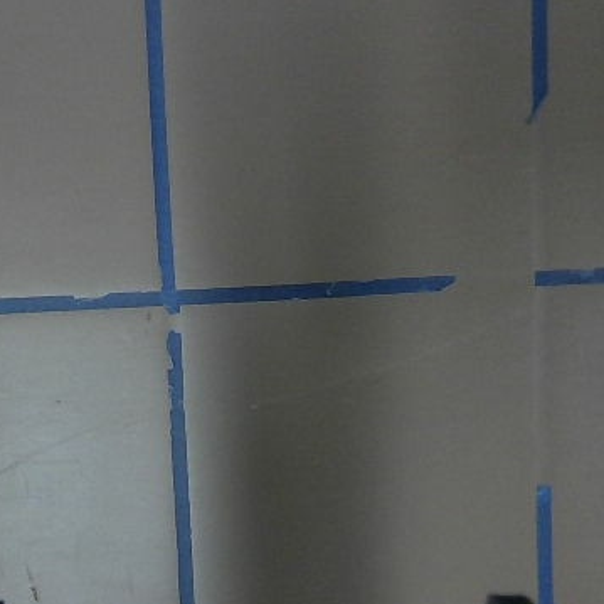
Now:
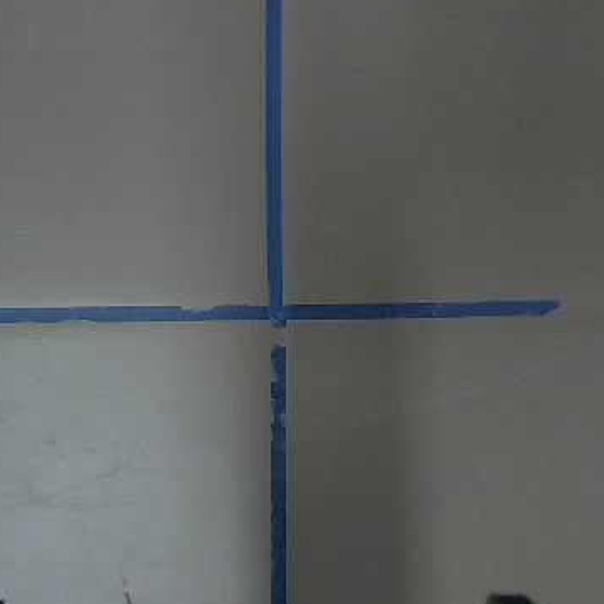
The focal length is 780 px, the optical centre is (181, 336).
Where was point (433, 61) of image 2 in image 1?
[316, 37]
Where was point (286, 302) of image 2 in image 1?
[179, 287]
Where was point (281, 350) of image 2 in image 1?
[176, 336]
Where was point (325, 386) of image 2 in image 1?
[223, 370]
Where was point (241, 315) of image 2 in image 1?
[134, 302]
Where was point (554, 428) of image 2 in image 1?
[455, 404]
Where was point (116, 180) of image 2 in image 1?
[2, 171]
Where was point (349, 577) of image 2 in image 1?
[256, 563]
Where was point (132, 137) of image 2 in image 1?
[15, 126]
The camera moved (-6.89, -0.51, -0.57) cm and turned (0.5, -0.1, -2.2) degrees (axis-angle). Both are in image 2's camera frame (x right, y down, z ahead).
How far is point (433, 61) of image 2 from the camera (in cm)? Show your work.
In image 1: (316, 37)
Lens distortion: small
With the camera's turn undone = (316, 37) rotated by (-0.5, 0.1, 2.2) degrees = (328, 50)
Parallax in x = 328 - 433 = -105 px
Pixels from centre = 328 - 181 = 147 px
Depth = (focal length × move right - pixels from centre × move ahead) / parallax = (780 × (-6.89) - 147 × (-0.57)) / (-105) = (-5374.2 - (-83.79)) / (-105) = -5290.41 / (-105) = 50.4 cm
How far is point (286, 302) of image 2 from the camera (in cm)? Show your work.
In image 1: (179, 287)
Lens distortion: small
With the camera's turn undone = (179, 287) rotated by (-0.5, 0.1, 2.2) degrees = (182, 294)
Parallax in x = 182 - 286 = -104 px
Pixels from centre = 182 - 181 = 1 px
Depth = (focal length × move right - pixels from centre × move ahead) / parallax = (780 × (-6.89) - 1 × (-0.57)) / (-104) = (-5374.2 - (-0.57)) / (-104) = -5373.63 / (-104) = 51.7 cm
